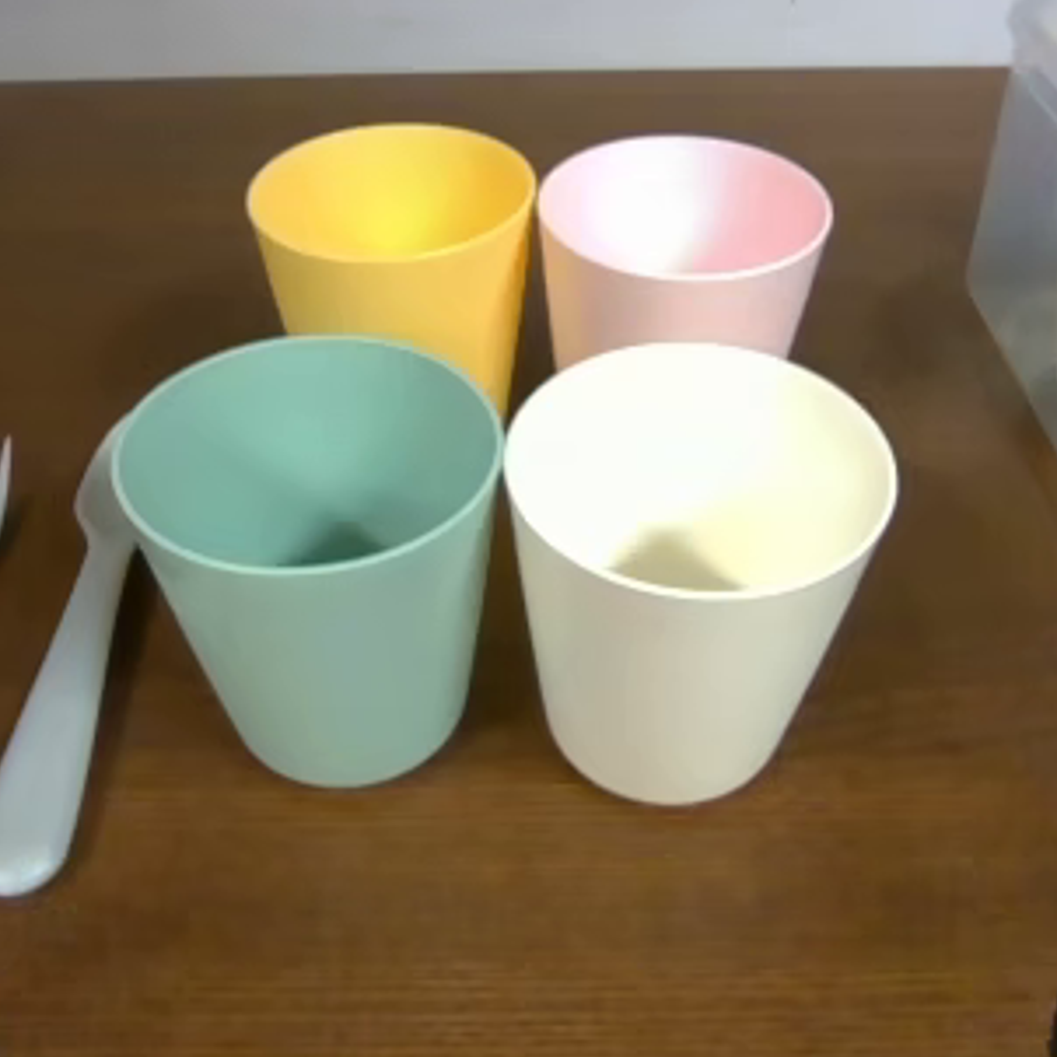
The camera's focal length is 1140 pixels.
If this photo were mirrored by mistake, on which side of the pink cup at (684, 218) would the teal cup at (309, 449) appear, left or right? right
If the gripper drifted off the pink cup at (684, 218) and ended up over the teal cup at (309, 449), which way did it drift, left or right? left
